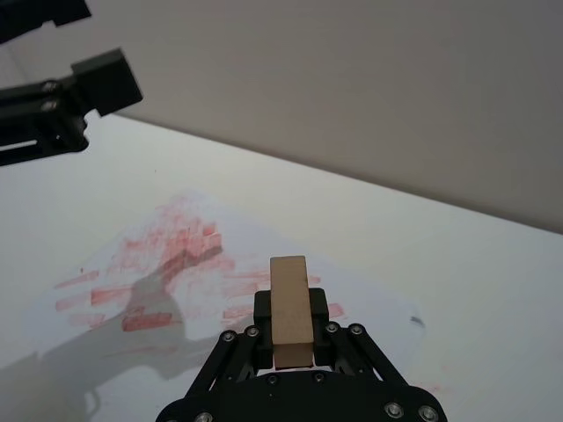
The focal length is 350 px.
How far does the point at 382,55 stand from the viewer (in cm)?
30.4

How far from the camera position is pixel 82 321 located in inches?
12.22

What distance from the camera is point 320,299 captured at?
0.532 ft

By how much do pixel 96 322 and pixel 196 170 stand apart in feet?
0.701

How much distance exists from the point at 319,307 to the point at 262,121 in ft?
1.090

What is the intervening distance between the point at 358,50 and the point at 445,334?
9.82 inches

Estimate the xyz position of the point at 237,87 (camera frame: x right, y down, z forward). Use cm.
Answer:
(-5.5, -15.6, 43.6)

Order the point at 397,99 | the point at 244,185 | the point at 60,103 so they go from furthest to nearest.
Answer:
1. the point at 244,185
2. the point at 397,99
3. the point at 60,103

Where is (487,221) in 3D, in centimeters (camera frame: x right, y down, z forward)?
(19.3, 1.0, 32.1)

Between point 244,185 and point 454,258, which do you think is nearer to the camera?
point 454,258

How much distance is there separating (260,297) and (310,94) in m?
0.273

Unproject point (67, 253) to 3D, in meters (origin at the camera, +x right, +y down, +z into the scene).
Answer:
(-0.230, 0.046, 0.370)

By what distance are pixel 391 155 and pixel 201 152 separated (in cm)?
25.3

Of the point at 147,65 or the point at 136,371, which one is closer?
the point at 136,371

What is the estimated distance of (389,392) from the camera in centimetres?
10.4

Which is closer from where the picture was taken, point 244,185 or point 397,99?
point 397,99

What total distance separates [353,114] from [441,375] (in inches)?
9.86

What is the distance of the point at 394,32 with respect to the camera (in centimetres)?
28.5

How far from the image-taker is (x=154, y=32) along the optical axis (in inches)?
17.84

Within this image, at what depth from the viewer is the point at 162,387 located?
261mm

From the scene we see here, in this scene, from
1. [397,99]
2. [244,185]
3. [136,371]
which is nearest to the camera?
[136,371]

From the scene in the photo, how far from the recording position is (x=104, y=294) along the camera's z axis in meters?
0.325

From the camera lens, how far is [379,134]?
0.356 meters
